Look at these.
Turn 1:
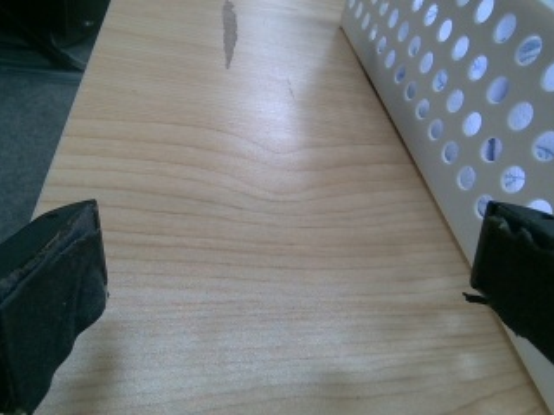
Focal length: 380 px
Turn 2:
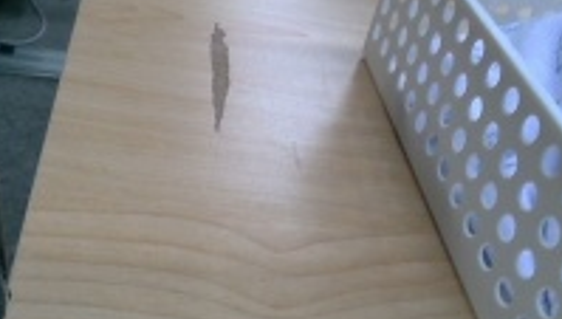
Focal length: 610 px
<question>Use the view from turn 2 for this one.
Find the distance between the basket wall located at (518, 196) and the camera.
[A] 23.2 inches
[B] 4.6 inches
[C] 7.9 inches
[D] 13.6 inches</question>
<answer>C</answer>
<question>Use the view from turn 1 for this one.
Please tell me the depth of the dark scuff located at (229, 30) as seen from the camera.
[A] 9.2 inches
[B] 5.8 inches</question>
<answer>A</answer>
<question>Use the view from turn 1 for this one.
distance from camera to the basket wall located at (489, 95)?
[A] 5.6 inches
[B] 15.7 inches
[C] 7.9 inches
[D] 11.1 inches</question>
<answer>A</answer>
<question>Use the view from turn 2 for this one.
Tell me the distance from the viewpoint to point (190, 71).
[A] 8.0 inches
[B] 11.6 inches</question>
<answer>B</answer>
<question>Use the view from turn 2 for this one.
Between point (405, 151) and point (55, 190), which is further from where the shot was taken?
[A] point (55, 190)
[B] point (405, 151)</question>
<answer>B</answer>
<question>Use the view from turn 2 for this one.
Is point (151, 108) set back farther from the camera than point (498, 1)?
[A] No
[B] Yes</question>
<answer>A</answer>
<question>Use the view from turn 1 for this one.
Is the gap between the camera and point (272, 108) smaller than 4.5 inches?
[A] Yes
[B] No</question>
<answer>B</answer>
